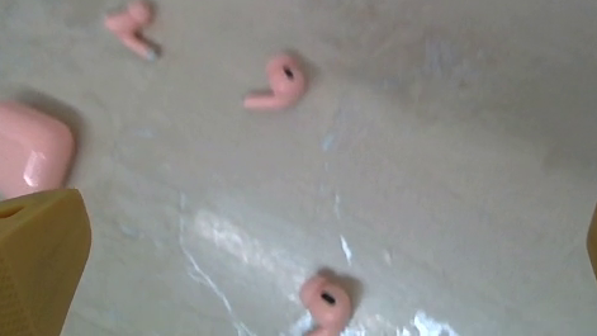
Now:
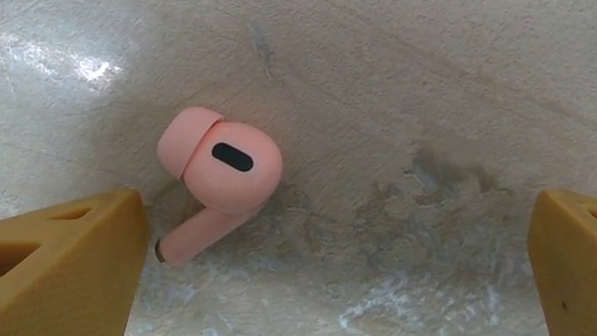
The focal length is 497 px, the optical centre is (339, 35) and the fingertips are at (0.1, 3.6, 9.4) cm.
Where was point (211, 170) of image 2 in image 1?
[320, 305]
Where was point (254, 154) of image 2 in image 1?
[336, 297]
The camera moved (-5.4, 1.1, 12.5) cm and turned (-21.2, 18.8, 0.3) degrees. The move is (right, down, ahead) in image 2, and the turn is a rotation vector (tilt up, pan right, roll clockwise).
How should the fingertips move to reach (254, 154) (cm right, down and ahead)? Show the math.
Match in image 1: (336, 297)
Lens distortion: small
Corrected for the turn = (336, 297) rotated by (21.2, -18.8, -0.3) degrees = (176, 99)
Shift in x = 176 - 254 = -78 px
Pixels from centre = 176 - 339 = -163 px
Depth = (focal length * move right - pixels from centre * move ahead) / shift = (497 * (-5.4) - (-163) * 12.5) / (-78) = (-2683.8 - (-2037.5)) / (-78) = -646.3 / (-78) = 8.3 cm
Right of the camera = (x - centre x) * depth / focal length = (254 - 339) * 8.3 / 497 = -1.4 cm
Down from the camera = (y - centre y) * depth / focal length = (154 - 35) * 8.3 / 497 = 2.0 cm
From the fingertips = (right, down, depth) - fingertips = (-1.4, 2.0, 8.3) - (0.1, 3.6, 9.4) = (-1.5, -1.6, -1.1) cm
Between the fingers? no
